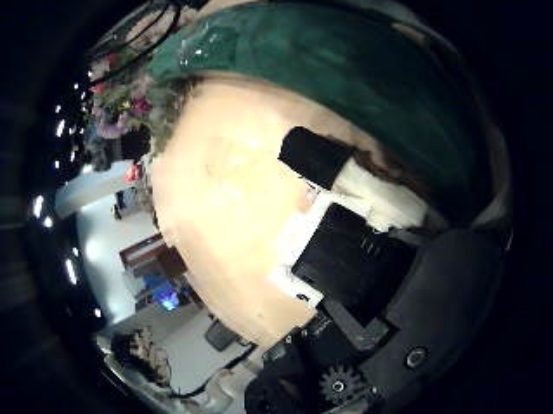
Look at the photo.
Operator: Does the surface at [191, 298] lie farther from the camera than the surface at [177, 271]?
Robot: yep
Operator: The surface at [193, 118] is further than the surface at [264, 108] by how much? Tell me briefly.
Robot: Around 3.9 centimeters, I think.
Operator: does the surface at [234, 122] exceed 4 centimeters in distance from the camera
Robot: yep
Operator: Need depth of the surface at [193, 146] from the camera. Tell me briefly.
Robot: Roughly 11.3 centimeters.
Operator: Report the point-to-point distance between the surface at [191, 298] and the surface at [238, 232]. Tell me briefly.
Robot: About 161.1 centimeters, straight-line.
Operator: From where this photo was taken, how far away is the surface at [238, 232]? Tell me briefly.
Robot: The depth is 11.2 centimeters.
